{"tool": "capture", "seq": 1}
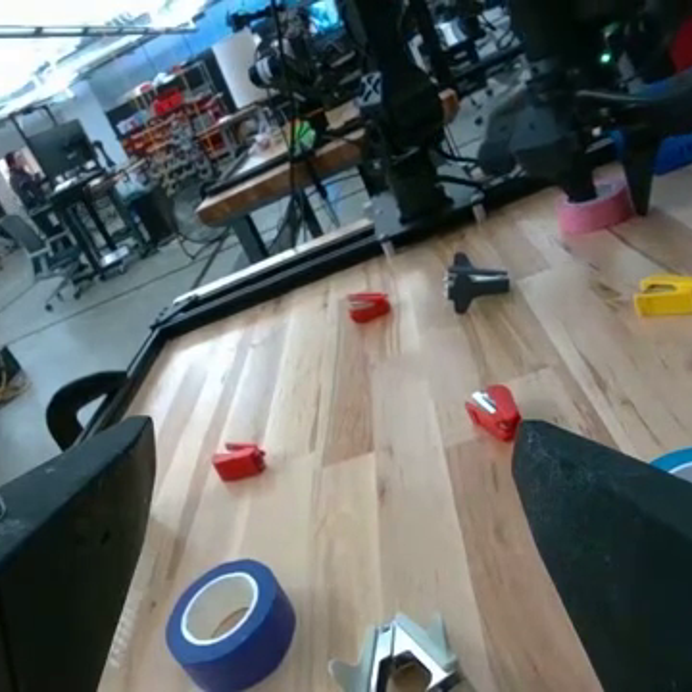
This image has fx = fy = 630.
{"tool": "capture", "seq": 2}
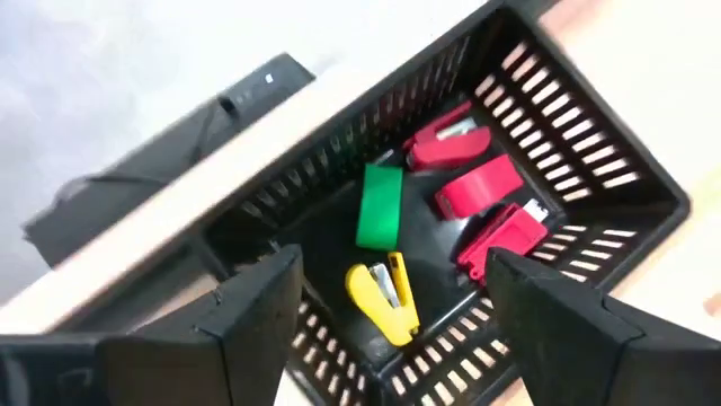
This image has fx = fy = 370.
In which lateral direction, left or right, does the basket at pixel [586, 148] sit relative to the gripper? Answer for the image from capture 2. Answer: For the basket at pixel [586, 148], it's right.
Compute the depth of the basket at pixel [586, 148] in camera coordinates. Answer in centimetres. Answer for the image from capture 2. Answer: It's 15.6 cm away.
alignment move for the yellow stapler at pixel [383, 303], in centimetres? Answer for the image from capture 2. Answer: That's 0.1 cm left and 3.7 cm down.
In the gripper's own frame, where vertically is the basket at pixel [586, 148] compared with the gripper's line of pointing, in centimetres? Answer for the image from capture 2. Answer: Jog 2.6 cm up.
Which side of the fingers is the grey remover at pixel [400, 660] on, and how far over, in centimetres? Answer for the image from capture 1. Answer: Looks like 3.6 cm right.
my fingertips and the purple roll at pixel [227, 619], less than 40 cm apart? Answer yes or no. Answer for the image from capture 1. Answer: yes
